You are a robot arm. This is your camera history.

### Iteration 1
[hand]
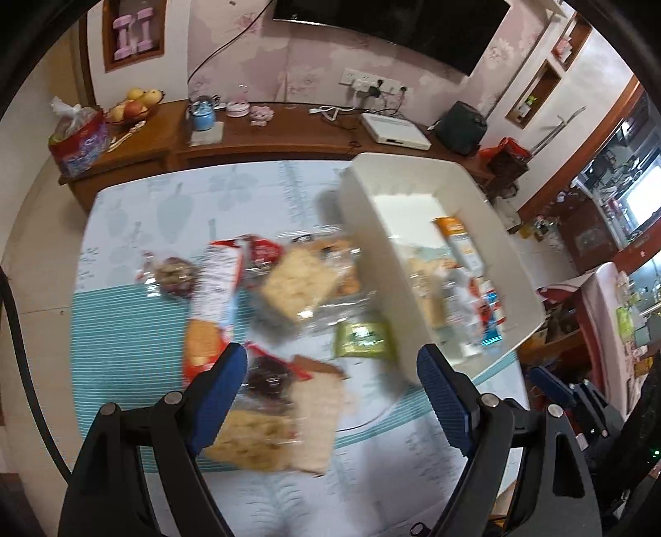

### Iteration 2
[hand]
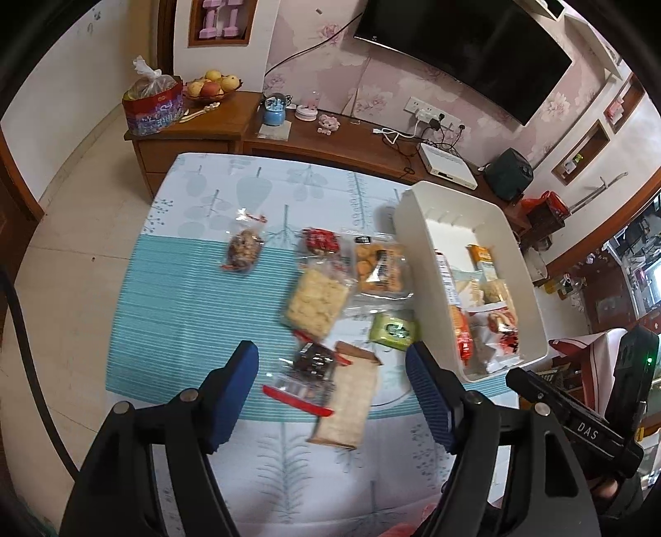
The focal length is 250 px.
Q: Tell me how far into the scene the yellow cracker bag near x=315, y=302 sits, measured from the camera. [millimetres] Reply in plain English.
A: 300 mm, roughly.
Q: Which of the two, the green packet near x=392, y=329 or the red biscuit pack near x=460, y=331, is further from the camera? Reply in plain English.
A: The green packet, by depth.
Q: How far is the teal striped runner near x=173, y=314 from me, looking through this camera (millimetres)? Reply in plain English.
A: 276 mm.
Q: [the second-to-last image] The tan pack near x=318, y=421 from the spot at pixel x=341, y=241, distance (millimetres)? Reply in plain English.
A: Somewhere around 207 mm.
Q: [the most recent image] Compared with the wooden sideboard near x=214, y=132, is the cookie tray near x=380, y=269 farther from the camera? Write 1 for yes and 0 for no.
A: 0
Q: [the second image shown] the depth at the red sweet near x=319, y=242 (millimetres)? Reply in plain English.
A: It's roughly 337 mm from the lens.
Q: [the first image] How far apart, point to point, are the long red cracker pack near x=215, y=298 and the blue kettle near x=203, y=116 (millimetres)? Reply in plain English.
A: That's roughly 948 mm.
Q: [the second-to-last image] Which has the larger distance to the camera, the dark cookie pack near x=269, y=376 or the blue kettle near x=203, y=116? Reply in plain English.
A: The blue kettle, by depth.
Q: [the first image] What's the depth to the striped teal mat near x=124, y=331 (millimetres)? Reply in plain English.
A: Its depth is about 227 mm.
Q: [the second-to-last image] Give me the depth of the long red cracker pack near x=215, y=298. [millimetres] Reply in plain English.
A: Its depth is about 221 mm.
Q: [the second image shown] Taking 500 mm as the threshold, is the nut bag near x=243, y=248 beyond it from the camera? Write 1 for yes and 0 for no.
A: 0
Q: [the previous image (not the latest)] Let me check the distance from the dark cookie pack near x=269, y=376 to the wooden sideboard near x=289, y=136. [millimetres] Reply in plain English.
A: Just about 949 mm.
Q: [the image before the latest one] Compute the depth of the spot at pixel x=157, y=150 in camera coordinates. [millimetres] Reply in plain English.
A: Depth: 589 mm.
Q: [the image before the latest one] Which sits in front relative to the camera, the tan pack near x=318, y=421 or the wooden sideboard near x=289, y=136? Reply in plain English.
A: It looks like the tan pack is nearer.
